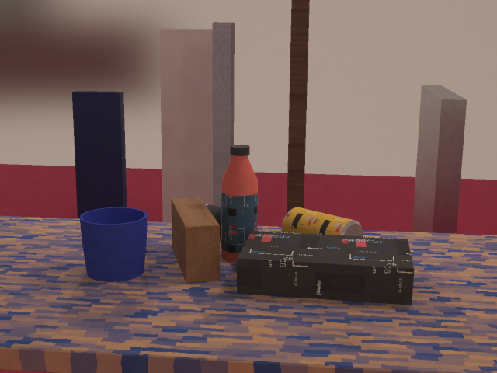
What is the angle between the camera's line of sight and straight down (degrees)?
Roughly 77°
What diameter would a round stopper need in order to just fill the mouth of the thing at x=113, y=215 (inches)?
Roughly 4 inches
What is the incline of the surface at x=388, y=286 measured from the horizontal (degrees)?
Roughly 90°
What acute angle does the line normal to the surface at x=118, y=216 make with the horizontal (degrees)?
Roughly 2°
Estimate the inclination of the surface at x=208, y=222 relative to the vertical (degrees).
Roughly 88°
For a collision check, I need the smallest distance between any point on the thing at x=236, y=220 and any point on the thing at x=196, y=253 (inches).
Roughly 1 inch
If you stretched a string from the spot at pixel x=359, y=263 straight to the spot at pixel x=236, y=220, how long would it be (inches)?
Roughly 9 inches
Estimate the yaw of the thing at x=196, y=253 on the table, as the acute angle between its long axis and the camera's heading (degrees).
Roughly 13°
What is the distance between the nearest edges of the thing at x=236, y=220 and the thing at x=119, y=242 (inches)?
Roughly 5 inches
